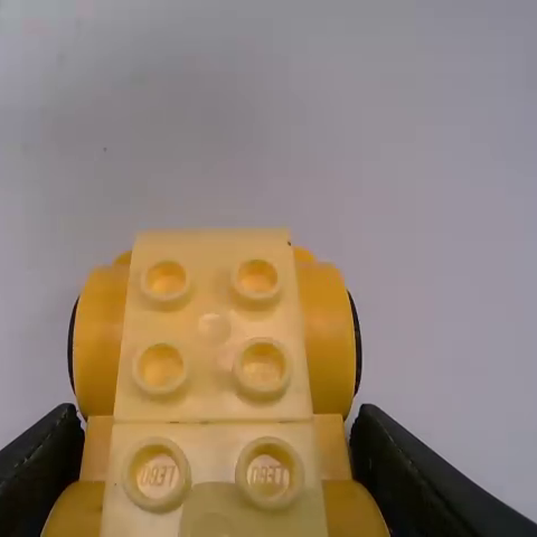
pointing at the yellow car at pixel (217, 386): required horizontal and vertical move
Right by 0.1 cm, up by 2.7 cm
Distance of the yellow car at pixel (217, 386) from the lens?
Approx. 6.8 cm
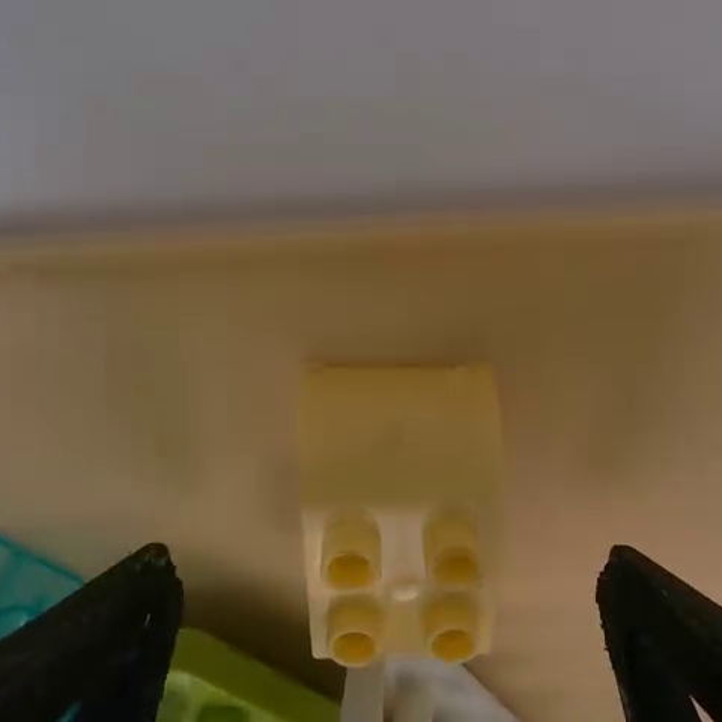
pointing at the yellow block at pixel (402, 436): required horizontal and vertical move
Right by 0.2 cm, up by 2.1 cm
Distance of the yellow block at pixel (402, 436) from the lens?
Approx. 9.5 cm
